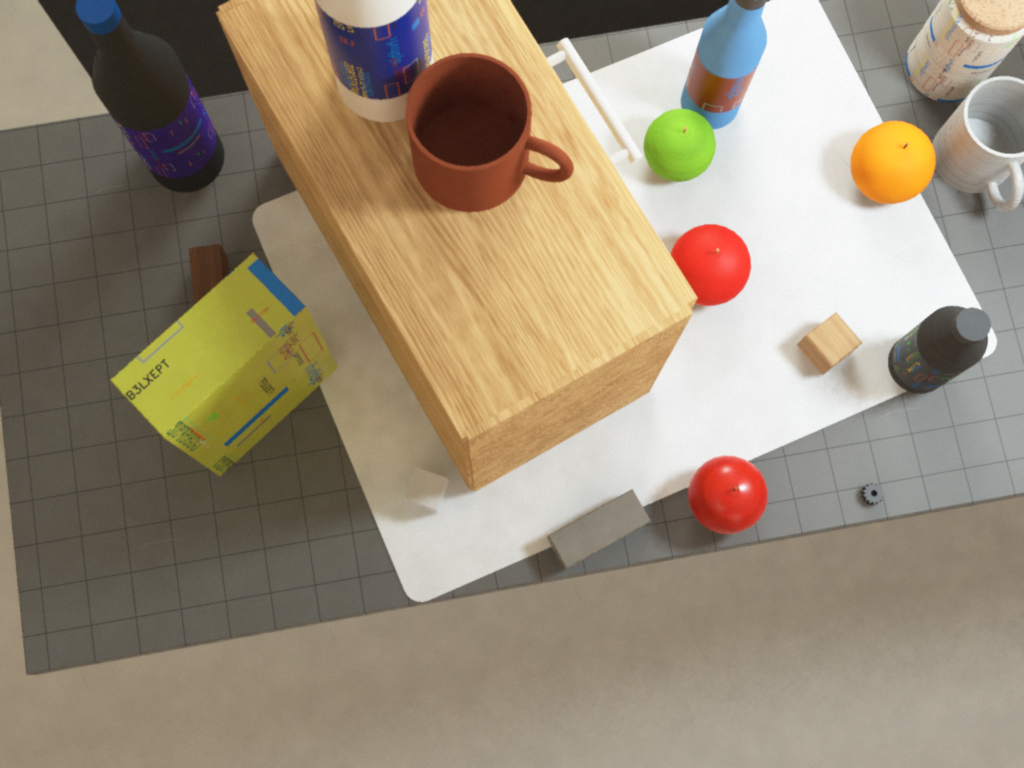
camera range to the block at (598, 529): 1.2 m
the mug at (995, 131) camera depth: 1.3 m
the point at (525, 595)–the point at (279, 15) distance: 1.2 m
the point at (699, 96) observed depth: 1.2 m
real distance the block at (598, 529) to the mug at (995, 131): 0.6 m
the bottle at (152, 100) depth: 1.1 m
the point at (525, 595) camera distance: 2.0 m
